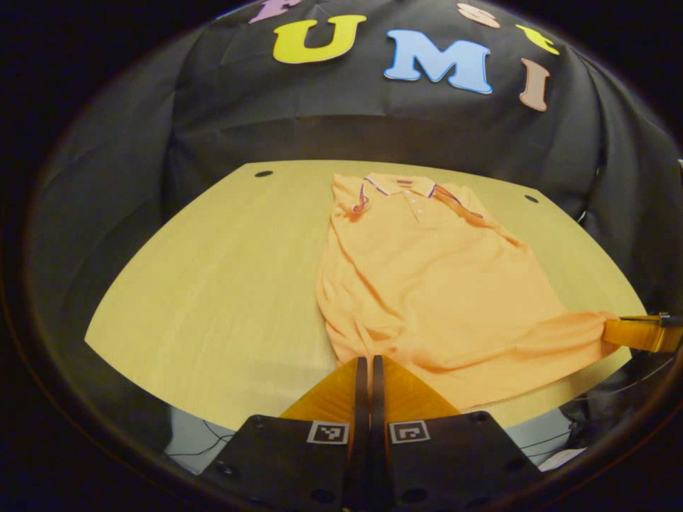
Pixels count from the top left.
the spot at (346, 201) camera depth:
42.4 centimeters.
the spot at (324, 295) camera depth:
26.4 centimeters.
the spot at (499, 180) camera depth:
65.3 centimeters.
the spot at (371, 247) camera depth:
33.3 centimeters.
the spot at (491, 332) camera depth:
21.1 centimeters.
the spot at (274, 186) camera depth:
55.3 centimeters.
